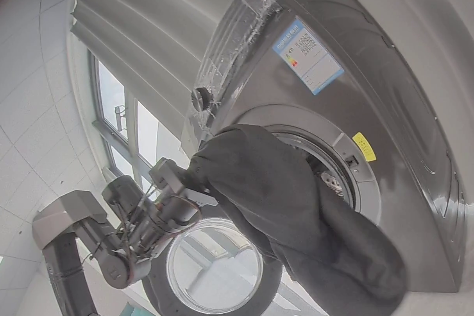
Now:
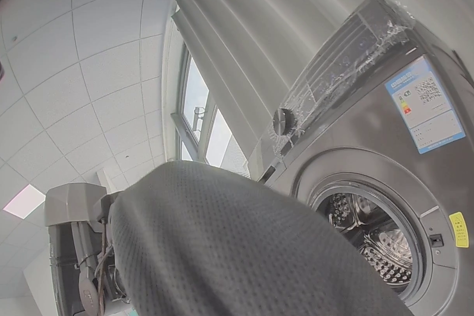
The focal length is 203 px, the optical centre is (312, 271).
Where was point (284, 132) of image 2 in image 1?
[204, 108]
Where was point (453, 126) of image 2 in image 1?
[333, 66]
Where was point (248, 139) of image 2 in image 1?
[176, 121]
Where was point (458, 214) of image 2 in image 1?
[359, 134]
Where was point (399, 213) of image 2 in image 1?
[316, 148]
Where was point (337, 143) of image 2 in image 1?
[249, 105]
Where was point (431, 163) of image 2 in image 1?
[325, 100]
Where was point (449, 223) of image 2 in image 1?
[355, 144]
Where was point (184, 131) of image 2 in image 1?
[110, 134]
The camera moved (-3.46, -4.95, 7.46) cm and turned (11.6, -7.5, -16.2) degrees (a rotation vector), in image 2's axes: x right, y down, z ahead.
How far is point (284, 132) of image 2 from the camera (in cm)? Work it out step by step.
Match in image 1: (204, 108)
Lens distortion: too large to triangulate
Depth ~ 37.3 cm
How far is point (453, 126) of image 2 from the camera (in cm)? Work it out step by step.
Match in image 1: (333, 66)
Lens distortion: too large to triangulate
Depth ~ 18.1 cm
